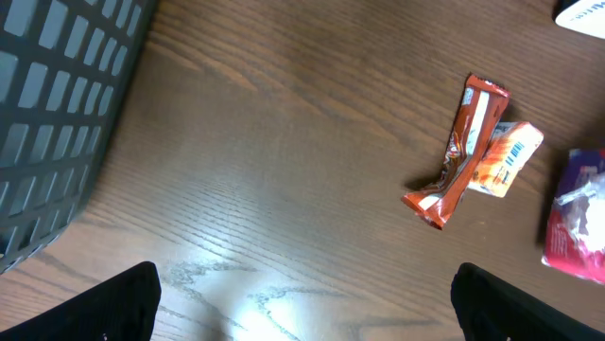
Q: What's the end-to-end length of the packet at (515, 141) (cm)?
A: 7.6
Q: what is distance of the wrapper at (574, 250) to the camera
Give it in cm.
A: 30.9
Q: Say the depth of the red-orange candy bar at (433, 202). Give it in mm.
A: 312
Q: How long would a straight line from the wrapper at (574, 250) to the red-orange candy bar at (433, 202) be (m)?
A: 0.151
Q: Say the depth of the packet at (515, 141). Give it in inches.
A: 11.6
